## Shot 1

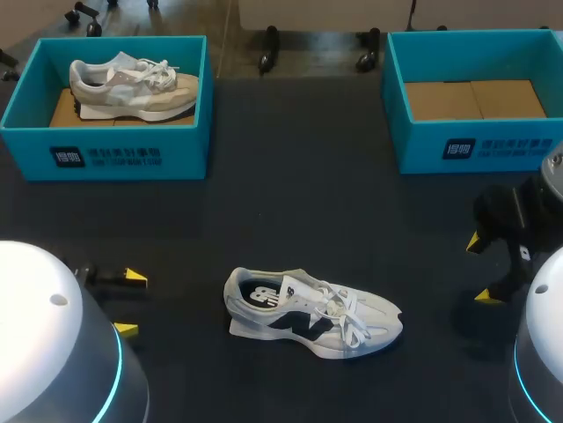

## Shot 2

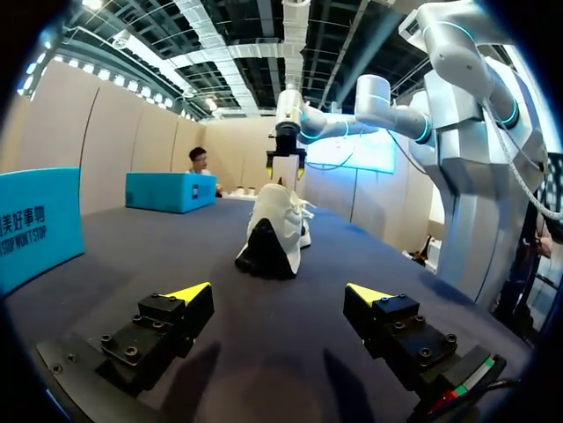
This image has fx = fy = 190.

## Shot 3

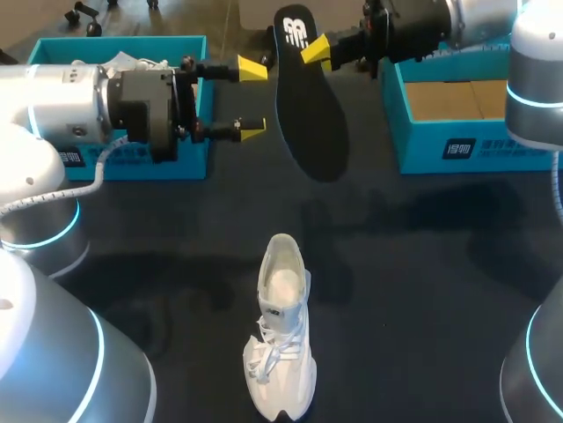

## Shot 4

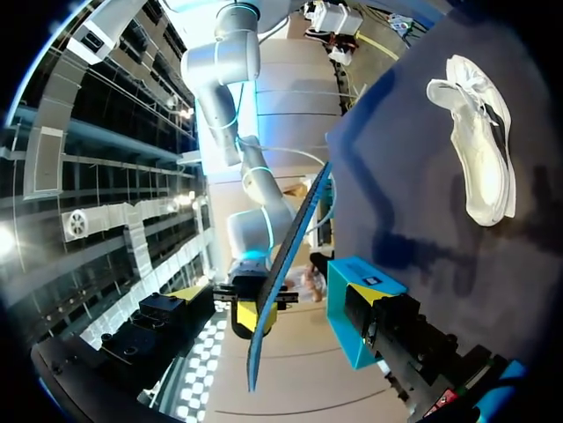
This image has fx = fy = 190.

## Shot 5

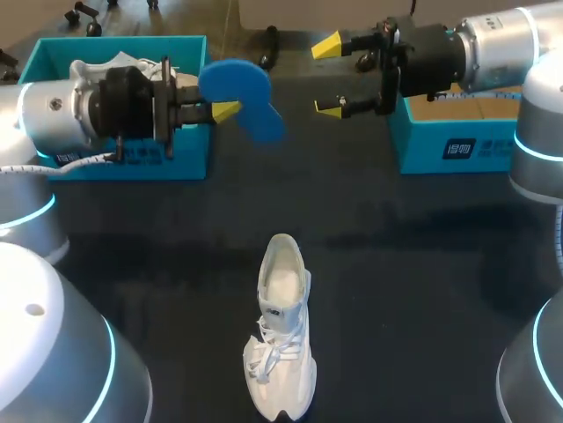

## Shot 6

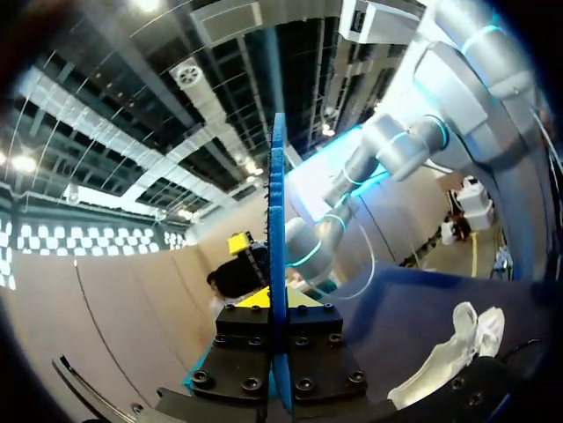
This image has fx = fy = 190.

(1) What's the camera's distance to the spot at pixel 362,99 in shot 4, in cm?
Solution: 55
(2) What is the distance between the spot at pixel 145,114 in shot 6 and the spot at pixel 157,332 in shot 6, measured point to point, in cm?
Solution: 441
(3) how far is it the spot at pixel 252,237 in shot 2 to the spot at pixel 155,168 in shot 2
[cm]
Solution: 263
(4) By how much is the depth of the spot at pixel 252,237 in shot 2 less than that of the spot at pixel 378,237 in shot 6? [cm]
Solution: 188
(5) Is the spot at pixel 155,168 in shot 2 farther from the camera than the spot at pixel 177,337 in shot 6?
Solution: Yes.
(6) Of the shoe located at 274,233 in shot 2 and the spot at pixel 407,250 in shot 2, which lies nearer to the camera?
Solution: shoe located at 274,233 in shot 2
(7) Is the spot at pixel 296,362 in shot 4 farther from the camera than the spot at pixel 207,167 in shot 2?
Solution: No.
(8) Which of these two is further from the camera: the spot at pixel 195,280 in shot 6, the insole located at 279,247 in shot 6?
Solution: spot at pixel 195,280 in shot 6
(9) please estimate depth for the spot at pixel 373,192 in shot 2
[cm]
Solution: 228
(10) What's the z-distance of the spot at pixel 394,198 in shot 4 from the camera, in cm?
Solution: 48
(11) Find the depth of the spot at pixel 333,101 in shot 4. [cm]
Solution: 203
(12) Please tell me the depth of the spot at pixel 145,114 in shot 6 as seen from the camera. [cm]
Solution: 304
